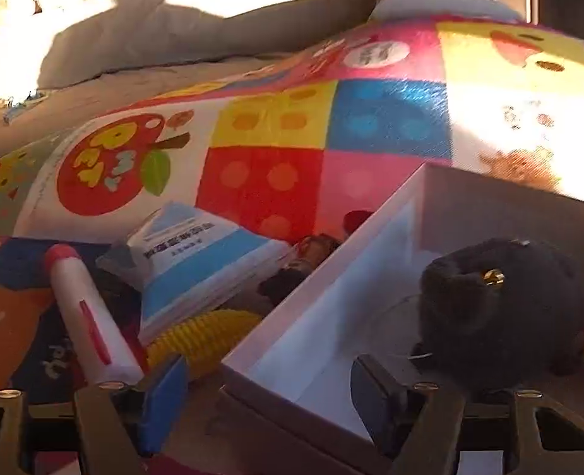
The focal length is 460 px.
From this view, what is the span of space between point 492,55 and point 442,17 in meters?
0.18

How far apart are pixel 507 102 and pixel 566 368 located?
0.830 feet

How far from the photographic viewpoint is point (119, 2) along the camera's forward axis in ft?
4.30

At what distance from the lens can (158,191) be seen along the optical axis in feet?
1.26

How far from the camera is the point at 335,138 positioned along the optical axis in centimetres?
36.4

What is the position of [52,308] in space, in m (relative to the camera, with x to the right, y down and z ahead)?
(-0.171, 0.050, 0.304)

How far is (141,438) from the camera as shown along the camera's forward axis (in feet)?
0.28

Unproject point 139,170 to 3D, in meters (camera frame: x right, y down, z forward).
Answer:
(-0.133, -0.059, 0.397)

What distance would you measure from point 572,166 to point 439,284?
0.714 feet

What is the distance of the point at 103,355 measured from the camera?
0.21m

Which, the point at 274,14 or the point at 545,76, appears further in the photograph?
the point at 274,14

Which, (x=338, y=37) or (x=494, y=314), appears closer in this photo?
(x=494, y=314)

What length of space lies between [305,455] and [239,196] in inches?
9.54

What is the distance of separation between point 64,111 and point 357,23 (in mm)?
802

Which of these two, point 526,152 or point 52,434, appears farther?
point 526,152

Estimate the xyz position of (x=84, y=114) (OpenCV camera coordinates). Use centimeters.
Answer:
(-48.5, -29.3, 100.7)

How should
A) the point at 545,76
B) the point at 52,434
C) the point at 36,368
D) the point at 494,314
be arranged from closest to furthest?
the point at 52,434 → the point at 494,314 → the point at 36,368 → the point at 545,76

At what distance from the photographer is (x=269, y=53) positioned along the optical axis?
1.25 meters

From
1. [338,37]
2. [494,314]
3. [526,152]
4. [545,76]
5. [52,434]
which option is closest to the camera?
[52,434]

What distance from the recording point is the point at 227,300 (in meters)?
0.26

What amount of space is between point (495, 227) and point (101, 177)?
332 millimetres

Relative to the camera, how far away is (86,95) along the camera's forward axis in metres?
1.15

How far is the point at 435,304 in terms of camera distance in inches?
7.66
